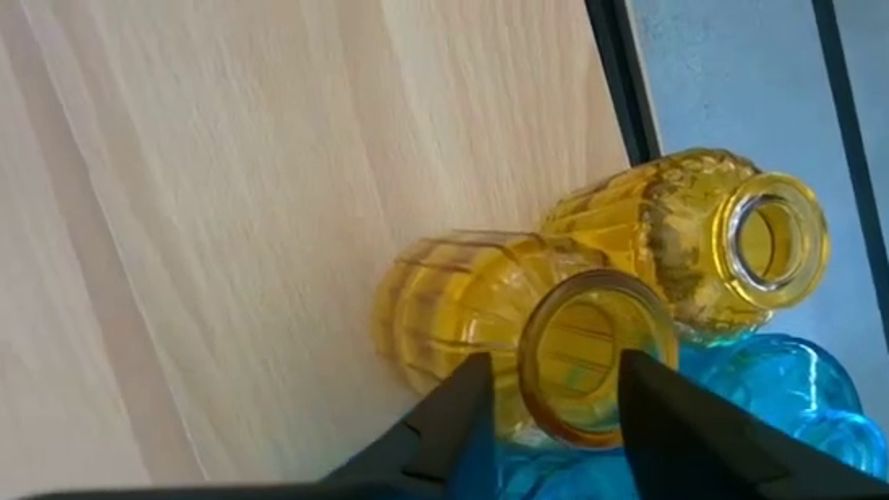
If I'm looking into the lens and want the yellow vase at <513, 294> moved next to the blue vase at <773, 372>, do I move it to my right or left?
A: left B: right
A
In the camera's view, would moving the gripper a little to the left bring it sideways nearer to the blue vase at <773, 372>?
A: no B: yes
A
